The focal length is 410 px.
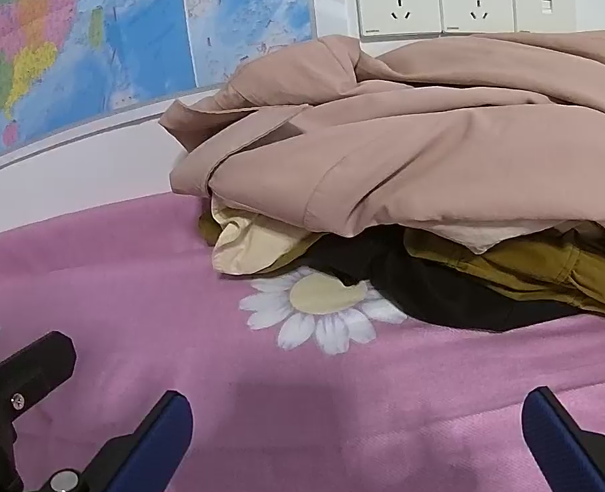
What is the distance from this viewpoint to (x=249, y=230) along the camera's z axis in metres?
0.311

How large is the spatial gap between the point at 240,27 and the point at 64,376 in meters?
0.352

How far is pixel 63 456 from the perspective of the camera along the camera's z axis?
21.7cm

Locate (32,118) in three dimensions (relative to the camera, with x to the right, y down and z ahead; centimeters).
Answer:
(-33.5, -16.3, 41.0)

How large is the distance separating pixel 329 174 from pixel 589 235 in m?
0.173

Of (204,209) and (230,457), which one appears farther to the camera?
(204,209)

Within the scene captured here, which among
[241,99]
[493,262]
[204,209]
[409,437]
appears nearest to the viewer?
[409,437]

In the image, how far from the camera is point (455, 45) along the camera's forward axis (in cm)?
30.2

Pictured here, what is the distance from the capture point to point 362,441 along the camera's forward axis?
0.197m

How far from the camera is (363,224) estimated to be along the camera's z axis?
0.253m

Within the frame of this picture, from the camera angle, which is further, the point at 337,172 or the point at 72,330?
the point at 72,330

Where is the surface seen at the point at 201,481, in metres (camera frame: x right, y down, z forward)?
(-0.058, 0.125, 0.192)

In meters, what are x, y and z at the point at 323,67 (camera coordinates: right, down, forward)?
(0.013, -0.137, 0.295)

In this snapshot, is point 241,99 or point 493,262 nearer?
point 493,262

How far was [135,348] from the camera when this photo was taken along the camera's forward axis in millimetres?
304

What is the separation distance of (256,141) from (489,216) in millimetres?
166

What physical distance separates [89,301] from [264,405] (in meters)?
0.248

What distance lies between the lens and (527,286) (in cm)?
23.3

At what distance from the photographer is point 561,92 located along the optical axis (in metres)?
0.226

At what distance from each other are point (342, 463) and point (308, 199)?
6.06 inches

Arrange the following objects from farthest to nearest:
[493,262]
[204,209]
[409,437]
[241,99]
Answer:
[204,209], [241,99], [493,262], [409,437]

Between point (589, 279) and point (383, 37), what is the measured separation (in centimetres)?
28.1

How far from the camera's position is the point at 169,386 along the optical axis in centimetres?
26.2
